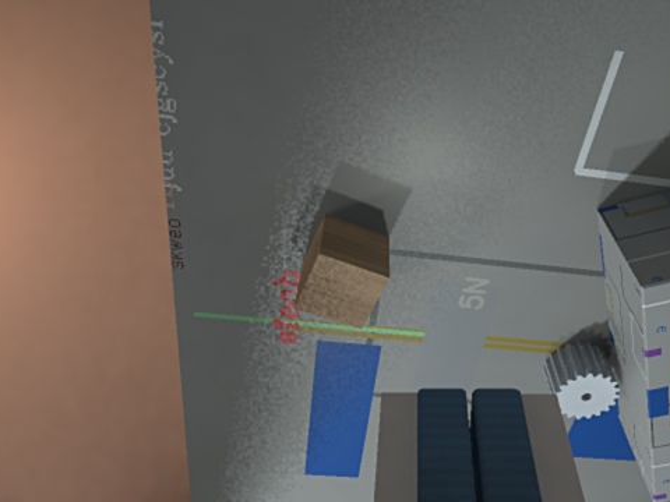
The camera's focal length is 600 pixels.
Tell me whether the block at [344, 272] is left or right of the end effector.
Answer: Left.
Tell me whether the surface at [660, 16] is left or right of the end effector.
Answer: Right.
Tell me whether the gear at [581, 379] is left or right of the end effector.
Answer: Right.
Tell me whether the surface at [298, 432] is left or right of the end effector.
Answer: Left.
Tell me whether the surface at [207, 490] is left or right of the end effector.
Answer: Left.
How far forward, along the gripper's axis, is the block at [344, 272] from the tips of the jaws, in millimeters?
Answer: 115 millimeters.
